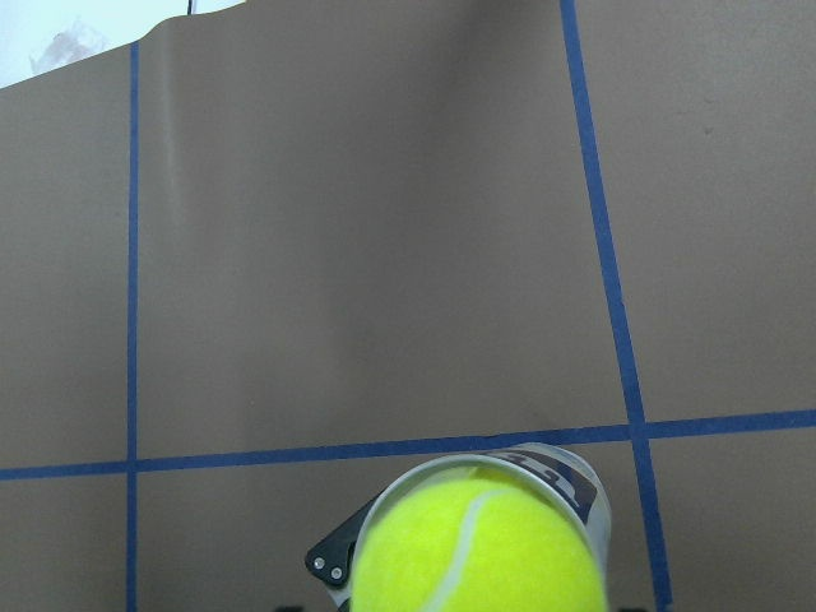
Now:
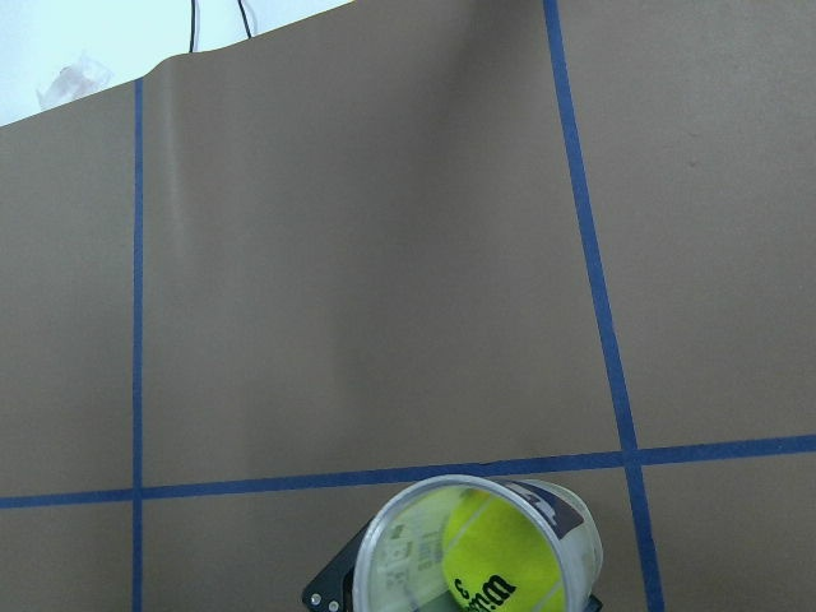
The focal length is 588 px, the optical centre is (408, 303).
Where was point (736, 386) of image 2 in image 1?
[747, 359]
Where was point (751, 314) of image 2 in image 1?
[765, 285]
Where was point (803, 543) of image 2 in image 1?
[813, 518]
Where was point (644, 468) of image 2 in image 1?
[651, 441]
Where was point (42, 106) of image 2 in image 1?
[35, 71]
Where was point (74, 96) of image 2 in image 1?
[68, 61]
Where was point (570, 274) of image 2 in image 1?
[579, 244]
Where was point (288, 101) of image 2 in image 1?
[289, 65]
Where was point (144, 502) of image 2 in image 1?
[139, 475]
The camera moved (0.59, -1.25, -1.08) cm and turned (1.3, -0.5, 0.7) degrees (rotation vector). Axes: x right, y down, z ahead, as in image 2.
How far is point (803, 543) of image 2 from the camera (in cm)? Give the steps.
Match in image 1: (813, 518)
Lens distortion: small
Corrected for the turn = (813, 518) rotated by (-1.3, 0.5, -0.7) degrees = (827, 530)
Parallax in x = 827 − 803 = 24 px
Pixels from centre = 827 − 408 = 419 px
Depth = (focal length × move right − pixels from centre × move ahead) / parallax = (588 × 0.59 − 419 × (-1.08)) / 24 = (346.92 − (-452.52)) / 24 = 799.44 / 24 = 33.3 cm
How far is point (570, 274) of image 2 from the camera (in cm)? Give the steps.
Match in image 1: (579, 244)
Lens distortion: small
Corrected for the turn = (579, 244) rotated by (-1.3, 0.5, -0.7) degrees = (584, 255)
Parallax in y = 255 − 274 = -19 px
Pixels from centre = 255 − 303 = -48 px
Depth = (focal length × move down − pixels from centre × move ahead) / parallax = (588 × (-1.25) − (-48) × (-1.08)) / (-19) = (-735 − 51.84) / (-19) = -786.84 / (-19) = 41.4 cm
